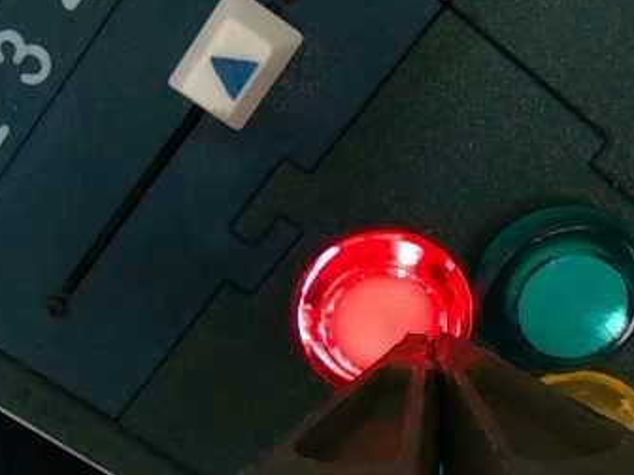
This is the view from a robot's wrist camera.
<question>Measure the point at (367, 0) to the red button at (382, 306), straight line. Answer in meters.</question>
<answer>0.053 m</answer>
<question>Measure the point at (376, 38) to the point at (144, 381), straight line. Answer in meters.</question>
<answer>0.078 m</answer>
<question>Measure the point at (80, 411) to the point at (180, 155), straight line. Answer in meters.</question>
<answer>0.056 m</answer>
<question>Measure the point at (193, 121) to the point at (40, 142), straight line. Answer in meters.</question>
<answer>0.026 m</answer>
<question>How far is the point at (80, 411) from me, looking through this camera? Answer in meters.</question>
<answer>0.163 m</answer>
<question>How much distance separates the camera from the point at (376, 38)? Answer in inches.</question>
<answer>5.3 in</answer>
